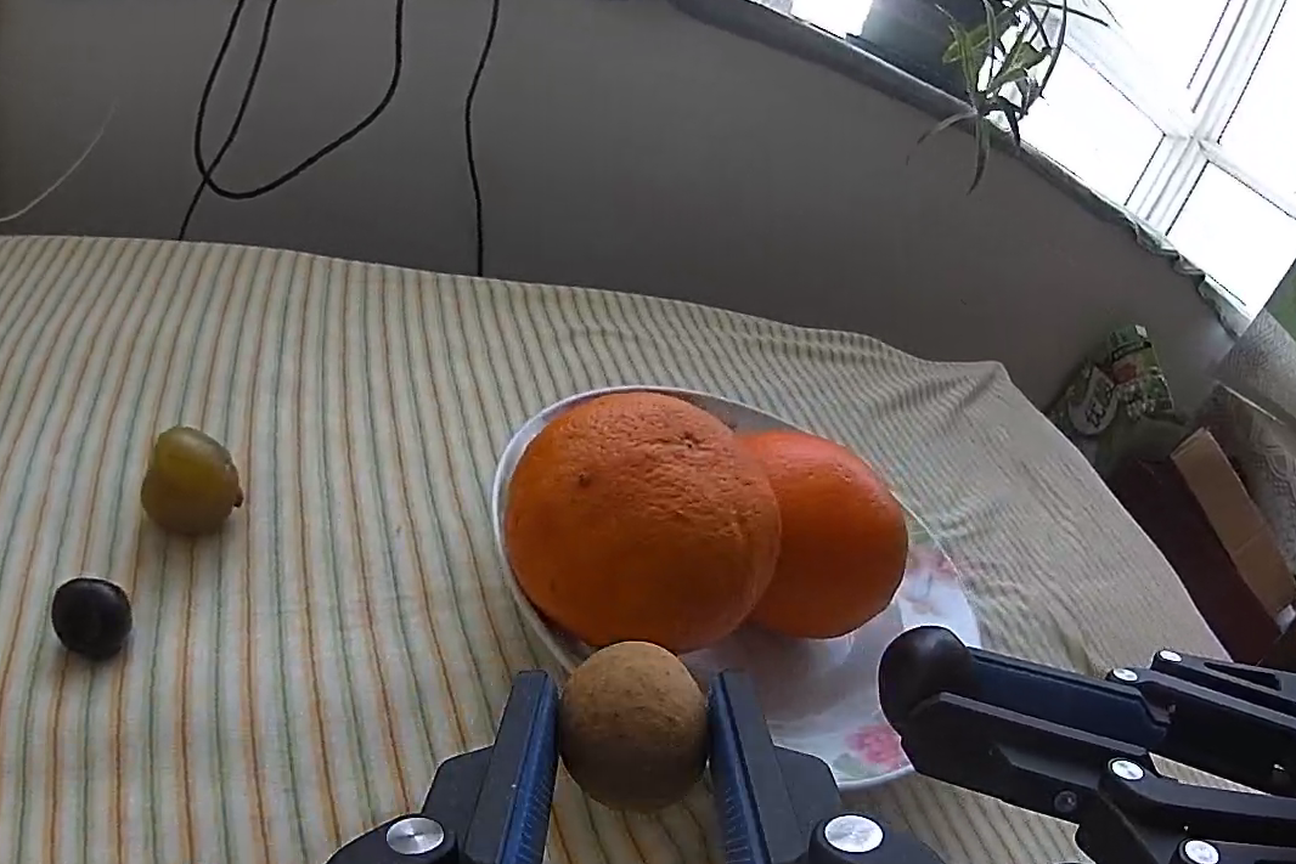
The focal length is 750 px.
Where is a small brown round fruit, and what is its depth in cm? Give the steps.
Pixel: (631, 705)
Opposite edges: (632, 642), (632, 811)
Size in pixels = 811 - 642 = 169 px
Actual size ~ 2.7 cm
Distance from the camera = focal length * actual size / size in pixels = 750 * 2.7 / 169 = 12.0 cm
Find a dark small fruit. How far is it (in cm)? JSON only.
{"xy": [90, 613], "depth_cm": 15.7}
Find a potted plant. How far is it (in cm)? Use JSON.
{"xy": [975, 15], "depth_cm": 45.8}
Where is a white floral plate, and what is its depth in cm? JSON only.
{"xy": [820, 689], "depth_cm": 23.5}
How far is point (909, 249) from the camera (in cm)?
64.6
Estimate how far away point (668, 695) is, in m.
0.111
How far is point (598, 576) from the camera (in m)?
0.171
